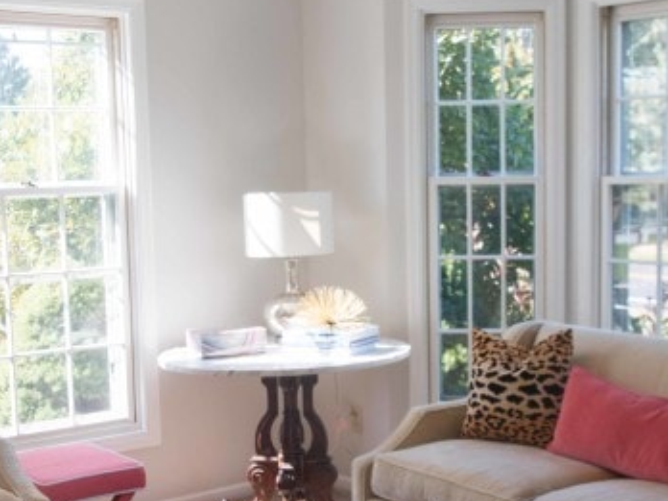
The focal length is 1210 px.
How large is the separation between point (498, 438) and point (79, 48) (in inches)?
91.5

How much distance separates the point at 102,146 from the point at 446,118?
1.45 metres

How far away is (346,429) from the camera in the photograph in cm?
543

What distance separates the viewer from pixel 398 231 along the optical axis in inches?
205

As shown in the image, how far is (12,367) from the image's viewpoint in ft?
15.8

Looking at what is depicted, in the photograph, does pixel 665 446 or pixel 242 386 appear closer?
pixel 665 446

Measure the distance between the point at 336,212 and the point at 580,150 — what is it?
44.0 inches

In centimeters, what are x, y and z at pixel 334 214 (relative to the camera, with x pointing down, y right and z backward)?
(-16, 0, -543)

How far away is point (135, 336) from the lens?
507 centimetres

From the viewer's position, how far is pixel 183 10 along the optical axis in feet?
17.0

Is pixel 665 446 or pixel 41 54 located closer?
pixel 665 446

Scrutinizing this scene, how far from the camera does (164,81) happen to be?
201 inches

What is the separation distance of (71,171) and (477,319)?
1813 millimetres

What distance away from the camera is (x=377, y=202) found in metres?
5.22

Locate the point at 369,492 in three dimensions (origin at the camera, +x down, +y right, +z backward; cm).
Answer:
(83, 12, -411)

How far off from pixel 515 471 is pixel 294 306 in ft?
5.28

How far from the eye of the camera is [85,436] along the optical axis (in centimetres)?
494

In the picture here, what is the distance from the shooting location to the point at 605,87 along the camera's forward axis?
493 centimetres

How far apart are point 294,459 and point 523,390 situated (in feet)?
3.95

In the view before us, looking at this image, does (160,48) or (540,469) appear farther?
(160,48)

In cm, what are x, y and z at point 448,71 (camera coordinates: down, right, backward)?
(-75, 48, -516)
